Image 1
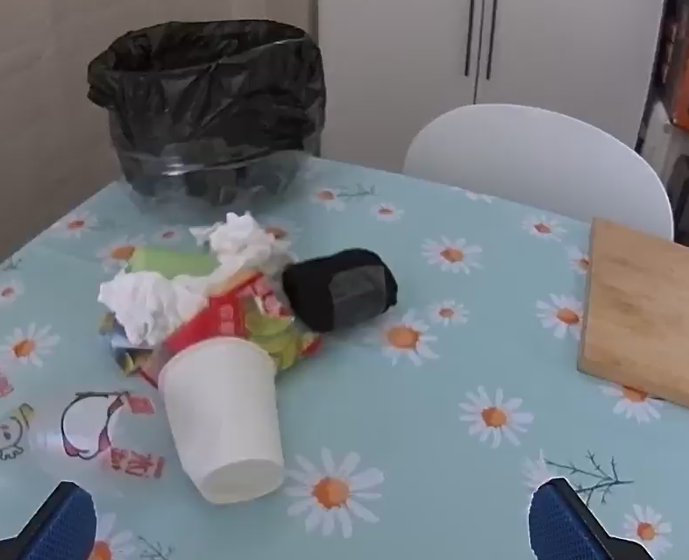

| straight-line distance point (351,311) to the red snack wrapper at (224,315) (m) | 0.10 |
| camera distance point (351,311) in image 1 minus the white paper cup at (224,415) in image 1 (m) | 0.12 |
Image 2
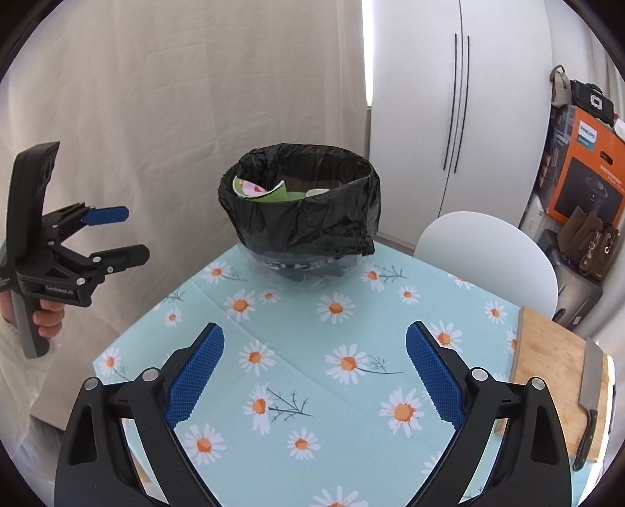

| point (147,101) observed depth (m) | 0.36 |
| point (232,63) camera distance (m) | 0.47 |
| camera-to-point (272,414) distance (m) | 0.26 |
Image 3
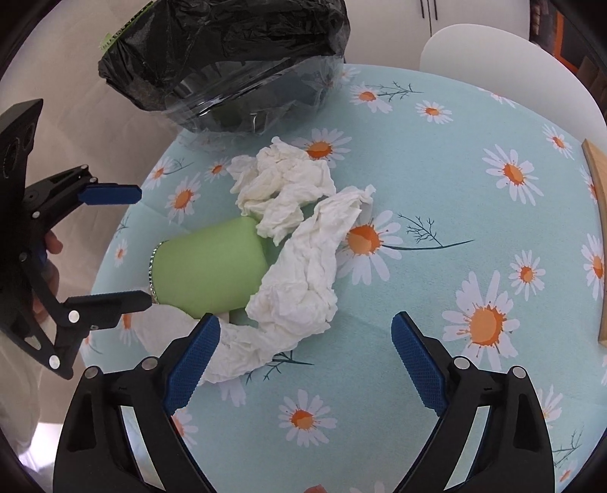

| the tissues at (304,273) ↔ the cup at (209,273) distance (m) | 0.06 |
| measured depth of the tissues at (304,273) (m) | 0.13 |
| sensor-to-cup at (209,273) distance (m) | 0.13 |
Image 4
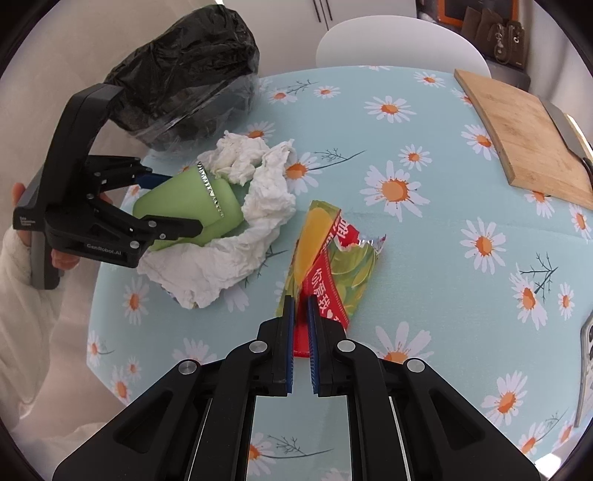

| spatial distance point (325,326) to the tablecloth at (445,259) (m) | 0.14 |
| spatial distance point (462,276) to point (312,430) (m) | 0.18 |
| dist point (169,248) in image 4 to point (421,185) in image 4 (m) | 0.25 |
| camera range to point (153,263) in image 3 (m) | 0.14 |
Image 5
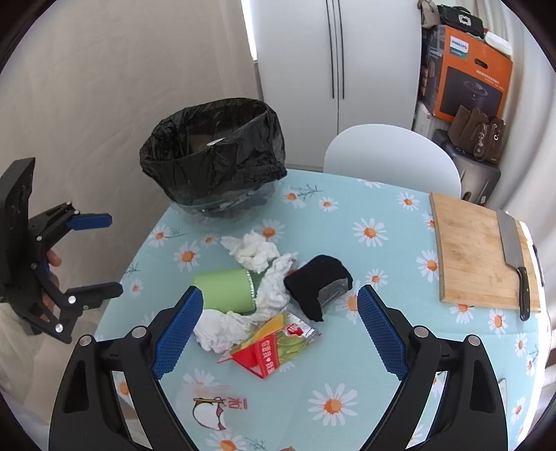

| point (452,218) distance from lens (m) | 0.33 |
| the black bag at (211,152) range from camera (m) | 0.25 |
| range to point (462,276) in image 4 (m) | 0.16 |
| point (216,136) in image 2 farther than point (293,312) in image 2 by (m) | 0.18 |
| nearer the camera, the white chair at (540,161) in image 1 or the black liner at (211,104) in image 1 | black liner |
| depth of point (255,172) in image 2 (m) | 0.42 |
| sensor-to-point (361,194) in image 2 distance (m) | 0.30 |
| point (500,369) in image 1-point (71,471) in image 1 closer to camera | point (71,471) in image 1 |
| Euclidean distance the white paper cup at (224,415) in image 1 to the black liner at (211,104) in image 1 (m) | 0.30 |
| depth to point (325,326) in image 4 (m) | 0.09 |
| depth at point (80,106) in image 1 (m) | 0.82 |
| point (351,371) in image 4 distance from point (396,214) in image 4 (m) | 0.16 |
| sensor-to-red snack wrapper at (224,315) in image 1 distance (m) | 0.38 |
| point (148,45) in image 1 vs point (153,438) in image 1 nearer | point (153,438) in image 1 |
